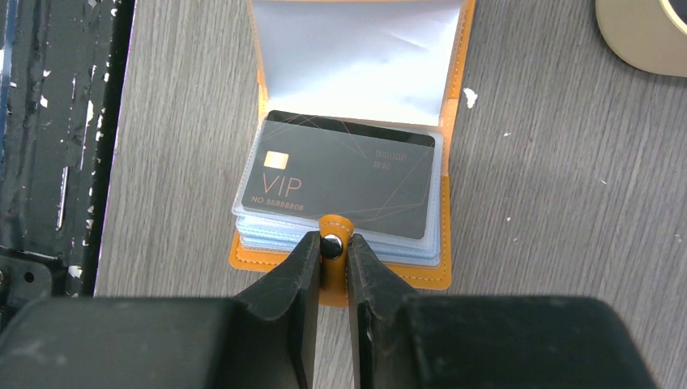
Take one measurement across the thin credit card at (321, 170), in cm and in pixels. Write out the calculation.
Real span: about 8.3 cm
Edges: (255, 159), (429, 188)
Span in pixels = sqrt((429 - 255)^2 + (188 - 159)^2) = 176 px
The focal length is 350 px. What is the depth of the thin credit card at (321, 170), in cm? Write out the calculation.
Distance from the camera = focal length * real span / span in pixels = 350 * 8.3 / 176 = 16.5 cm
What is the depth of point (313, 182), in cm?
16.3
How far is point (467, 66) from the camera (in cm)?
18.1
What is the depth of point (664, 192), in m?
0.178
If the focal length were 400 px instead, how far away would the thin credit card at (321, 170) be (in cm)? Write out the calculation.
Distance from the camera = focal length * real span / span in pixels = 400 * 8.3 / 176 = 18.9 cm
